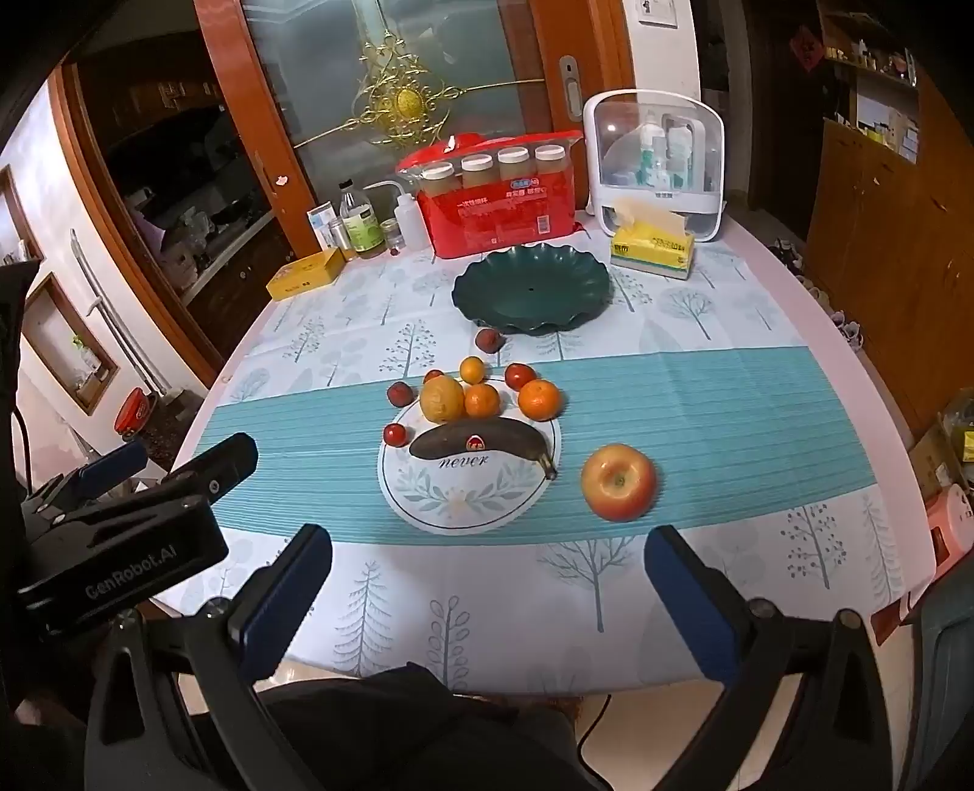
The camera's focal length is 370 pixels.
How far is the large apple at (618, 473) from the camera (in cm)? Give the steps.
True span ≈ 6.6 cm
Endpoints: (618, 443), (618, 521)
Span in pixels = 521 − 443 = 78 px
Distance from the camera = focal length × true span ÷ span in pixels = 370 × 6.6 ÷ 78 = 31.3 cm
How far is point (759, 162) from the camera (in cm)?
191.7
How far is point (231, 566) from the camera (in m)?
0.36
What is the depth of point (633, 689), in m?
0.23
